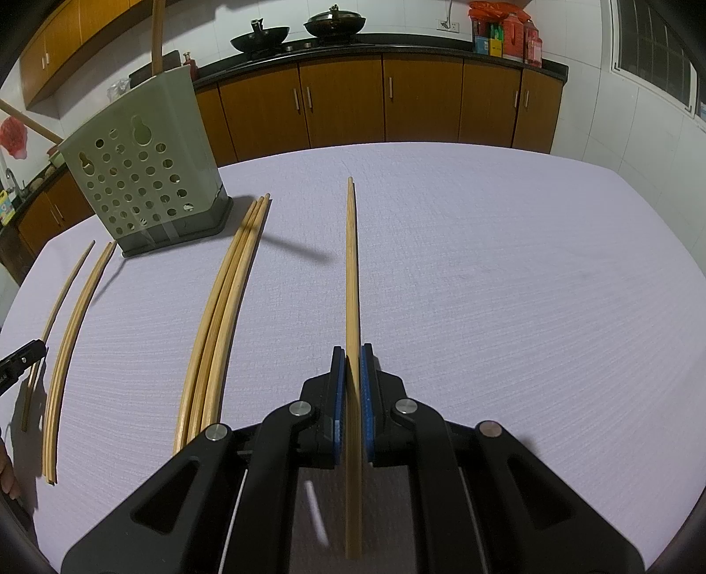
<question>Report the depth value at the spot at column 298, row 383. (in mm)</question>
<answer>127 mm</answer>
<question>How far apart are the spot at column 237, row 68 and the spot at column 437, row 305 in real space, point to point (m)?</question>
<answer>1.360 m</answer>
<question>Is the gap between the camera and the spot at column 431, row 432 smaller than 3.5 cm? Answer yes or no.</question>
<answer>No</answer>
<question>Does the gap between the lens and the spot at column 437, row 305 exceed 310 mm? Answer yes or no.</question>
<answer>No</answer>
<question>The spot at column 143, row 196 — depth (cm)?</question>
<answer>16.9 cm</answer>
